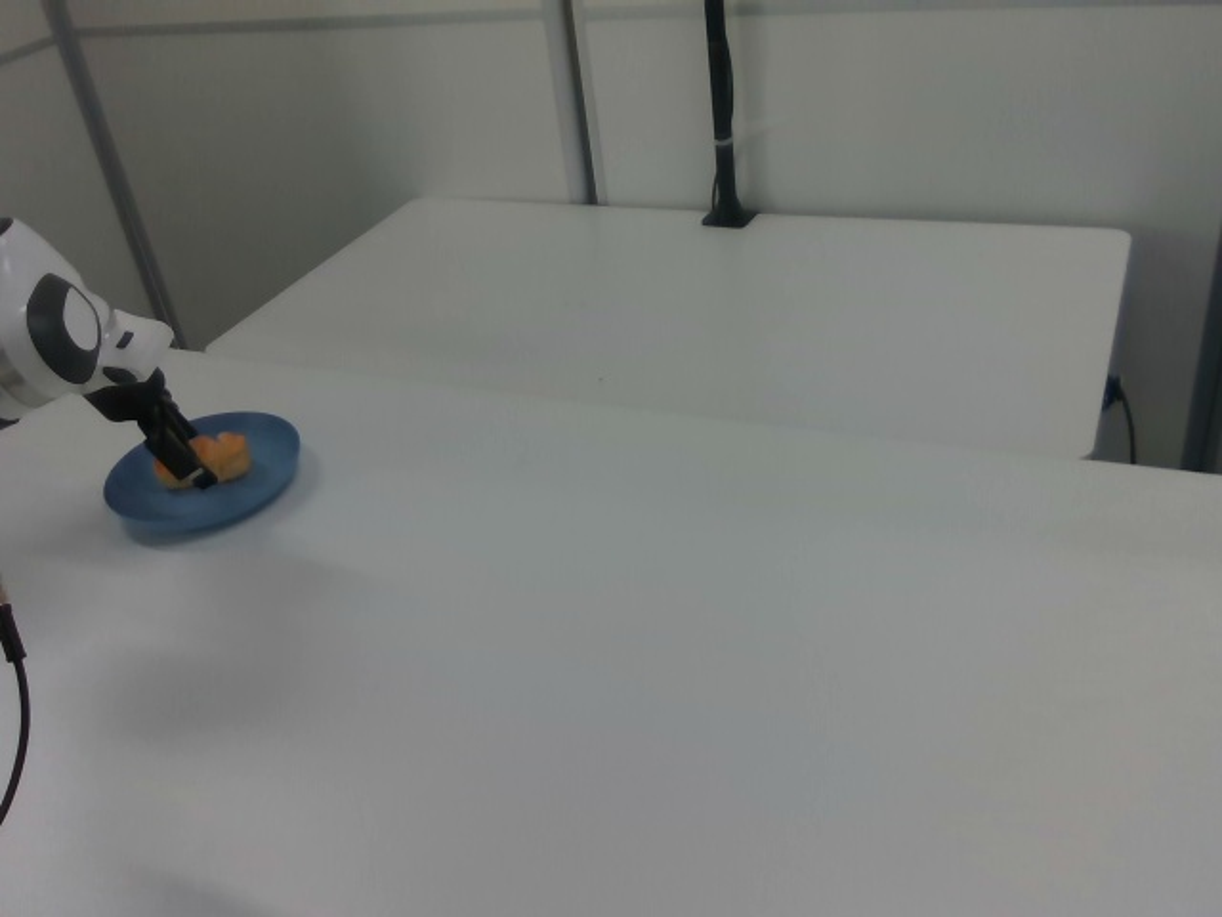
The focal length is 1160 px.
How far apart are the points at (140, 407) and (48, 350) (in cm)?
18.8
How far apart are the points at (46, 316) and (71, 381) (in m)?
0.061
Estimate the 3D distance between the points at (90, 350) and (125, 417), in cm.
15.9
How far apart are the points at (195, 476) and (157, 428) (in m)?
0.075
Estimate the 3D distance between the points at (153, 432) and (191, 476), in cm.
7.2
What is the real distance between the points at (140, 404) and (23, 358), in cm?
19.0
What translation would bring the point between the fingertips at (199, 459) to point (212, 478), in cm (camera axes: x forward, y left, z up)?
-3.6, -2.8, -2.1
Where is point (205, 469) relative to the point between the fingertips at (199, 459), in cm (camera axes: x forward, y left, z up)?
-4.8, -2.3, -1.0
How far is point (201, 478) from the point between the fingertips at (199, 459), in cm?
5.9
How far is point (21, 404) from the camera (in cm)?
104.3
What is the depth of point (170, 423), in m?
1.248
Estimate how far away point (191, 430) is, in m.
1.345
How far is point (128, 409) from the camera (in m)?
1.200
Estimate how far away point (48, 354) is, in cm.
102.1
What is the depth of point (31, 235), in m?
1.077
